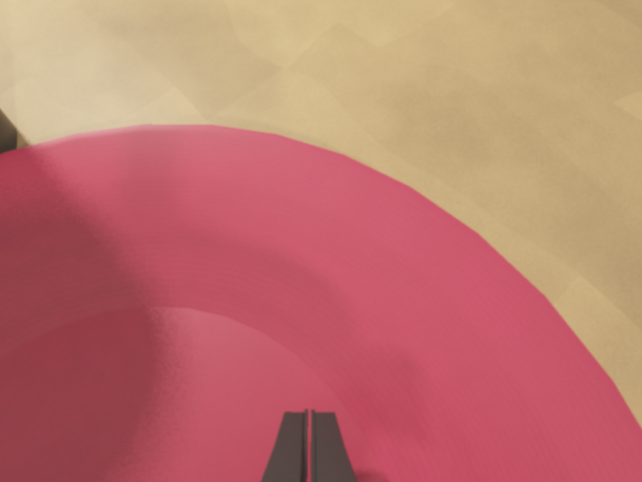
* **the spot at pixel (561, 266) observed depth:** 12.4 centimeters
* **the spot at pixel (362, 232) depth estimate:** 11.2 centimeters
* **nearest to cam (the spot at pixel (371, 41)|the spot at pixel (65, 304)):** The spot at pixel (65, 304)
